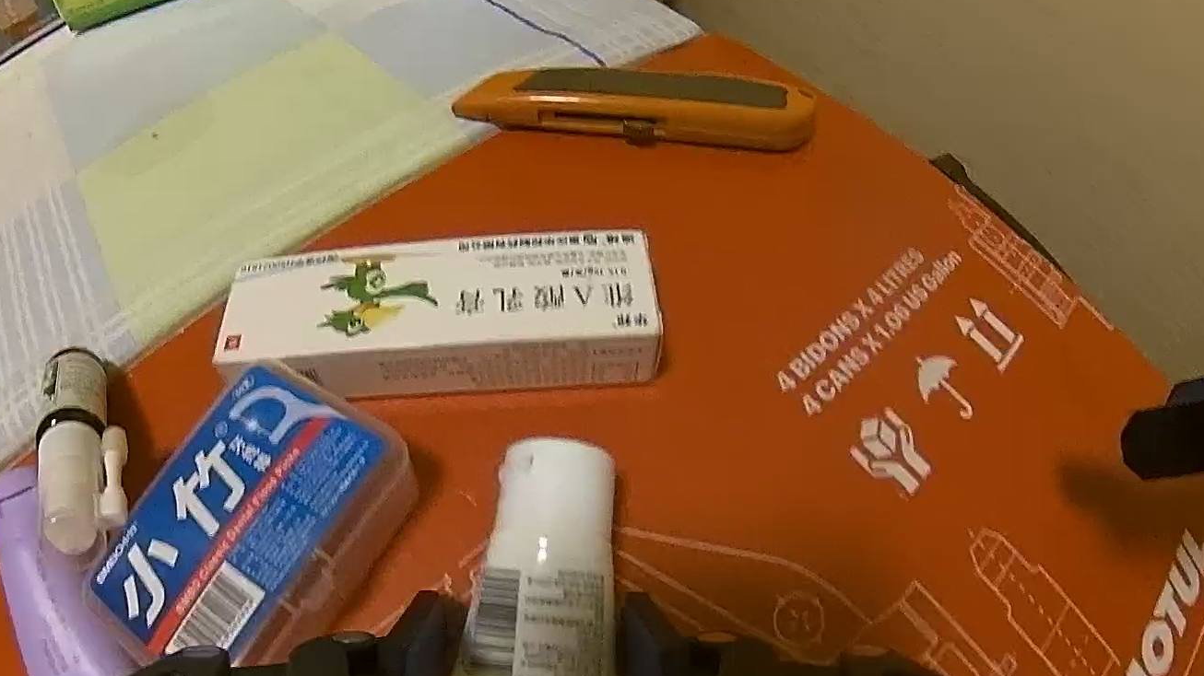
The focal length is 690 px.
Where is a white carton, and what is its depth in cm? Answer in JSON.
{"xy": [507, 310], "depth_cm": 18.2}
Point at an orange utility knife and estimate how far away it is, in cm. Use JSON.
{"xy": [641, 107], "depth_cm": 23.9}
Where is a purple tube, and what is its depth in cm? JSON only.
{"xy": [72, 655], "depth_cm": 14.6}
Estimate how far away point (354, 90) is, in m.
0.271
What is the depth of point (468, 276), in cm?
18.8
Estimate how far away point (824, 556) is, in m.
0.175
